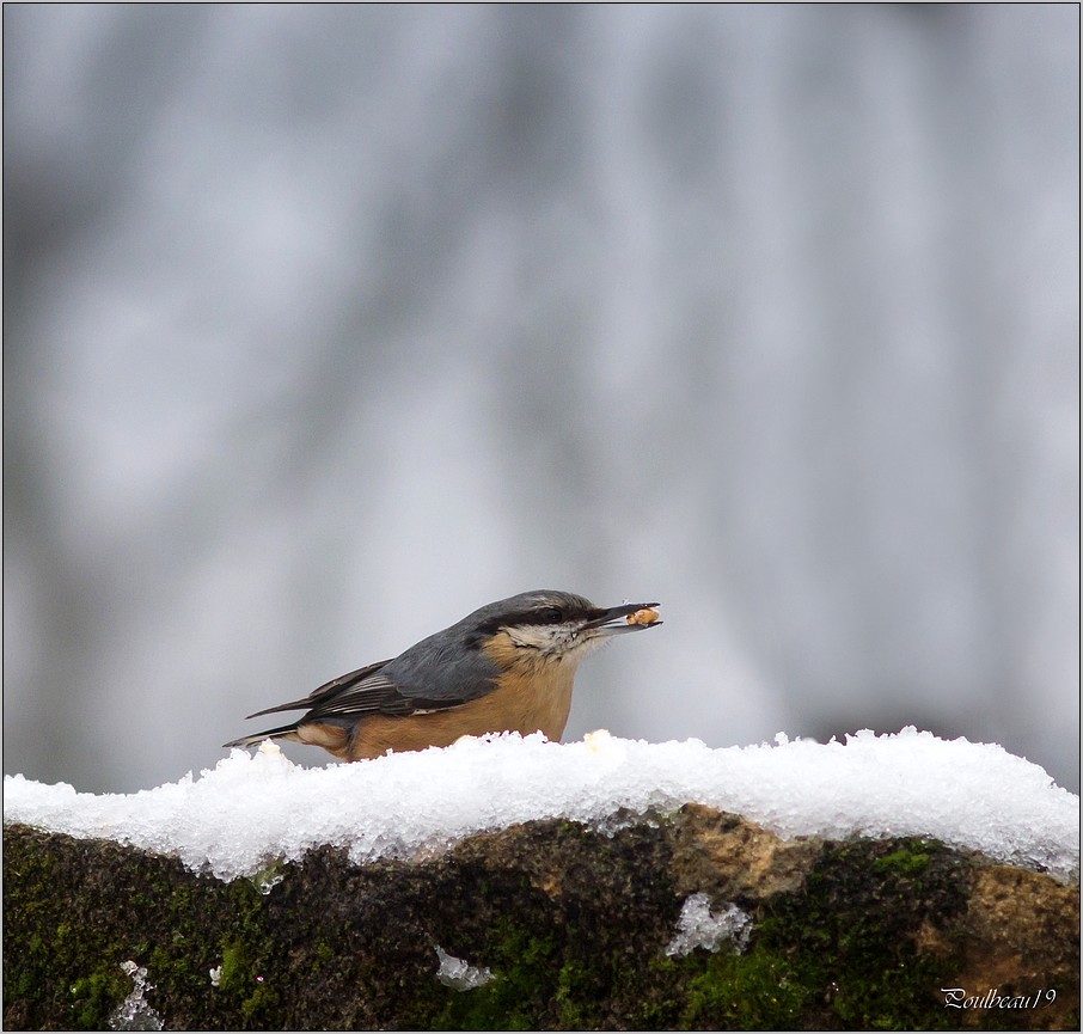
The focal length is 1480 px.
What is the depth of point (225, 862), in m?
0.320
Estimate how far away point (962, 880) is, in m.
0.296
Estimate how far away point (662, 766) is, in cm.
31.3
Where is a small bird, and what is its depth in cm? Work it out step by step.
Position in the image: (462, 679)
Opposite edges: (228, 744), (655, 611)
Size in the image = √((655 - 228)² + (744 - 611)²) = 447 px
Actual size ≈ 13.5 cm
Depth = focal length × actual size / size in the image = 1480 × 13.5 / 447 = 44.7 cm
